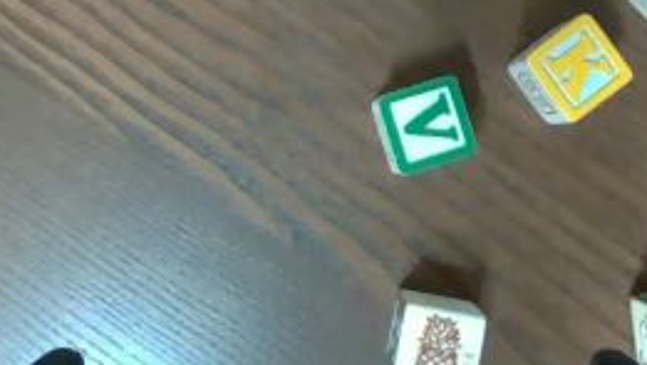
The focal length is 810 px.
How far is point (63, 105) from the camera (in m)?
0.323
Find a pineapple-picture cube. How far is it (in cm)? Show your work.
Position in the image: (440, 324)
Edge pixels: (389, 334), (479, 350)
Size in the image = sqrt((479 - 389)^2 + (350 - 334)^2) = 91 px
True size ≈ 3.3 cm
Depth = focal length * true size / size in the image = 810 * 3.3 / 91 = 29.4 cm
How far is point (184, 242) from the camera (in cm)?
32.2
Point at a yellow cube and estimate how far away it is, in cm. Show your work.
Position in the image: (573, 73)
Edge pixels: (546, 38), (596, 106)
Size in the image = sqrt((596 - 546)^2 + (106 - 38)^2) = 84 px
True size ≈ 3.1 cm
Depth = focal length * true size / size in the image = 810 * 3.1 / 84 = 29.9 cm
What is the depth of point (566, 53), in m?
0.298
